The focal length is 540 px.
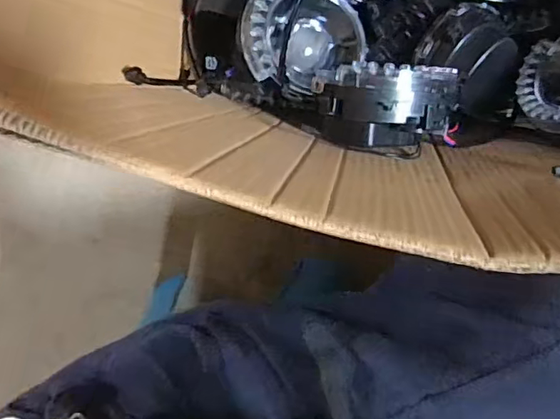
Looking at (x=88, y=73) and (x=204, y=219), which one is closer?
(x=88, y=73)

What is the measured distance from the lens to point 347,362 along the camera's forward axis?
33.2cm

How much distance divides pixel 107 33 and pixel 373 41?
0.765 ft

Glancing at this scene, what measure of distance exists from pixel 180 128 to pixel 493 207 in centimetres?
21.5

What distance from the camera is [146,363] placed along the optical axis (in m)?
0.393

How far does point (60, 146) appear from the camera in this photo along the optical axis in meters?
0.251

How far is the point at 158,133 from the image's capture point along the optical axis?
37.0cm

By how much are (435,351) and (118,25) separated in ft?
1.058

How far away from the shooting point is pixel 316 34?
493 millimetres

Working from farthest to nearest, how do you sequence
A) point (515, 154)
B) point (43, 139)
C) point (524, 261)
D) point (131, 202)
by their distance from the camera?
point (131, 202) → point (515, 154) → point (43, 139) → point (524, 261)

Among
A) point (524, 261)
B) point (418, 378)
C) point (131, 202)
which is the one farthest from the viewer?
point (131, 202)

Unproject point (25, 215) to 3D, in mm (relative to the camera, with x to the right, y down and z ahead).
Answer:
(-355, 5, 835)

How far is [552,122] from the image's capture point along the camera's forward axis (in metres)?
0.383

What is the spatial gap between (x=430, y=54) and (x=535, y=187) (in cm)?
16.5

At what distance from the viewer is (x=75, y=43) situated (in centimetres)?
36.1

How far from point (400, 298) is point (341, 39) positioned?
0.297 meters

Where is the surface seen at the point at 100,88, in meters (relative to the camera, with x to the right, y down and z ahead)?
(-0.113, -0.079, 0.361)

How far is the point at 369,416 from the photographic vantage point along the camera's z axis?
12.42 inches

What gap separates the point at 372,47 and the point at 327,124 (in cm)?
11.3

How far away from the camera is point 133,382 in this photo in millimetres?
390

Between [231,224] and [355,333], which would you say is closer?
[355,333]

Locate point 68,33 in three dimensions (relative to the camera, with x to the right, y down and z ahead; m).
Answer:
(-0.132, -0.112, 0.357)

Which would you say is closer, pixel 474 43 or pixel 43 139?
pixel 43 139
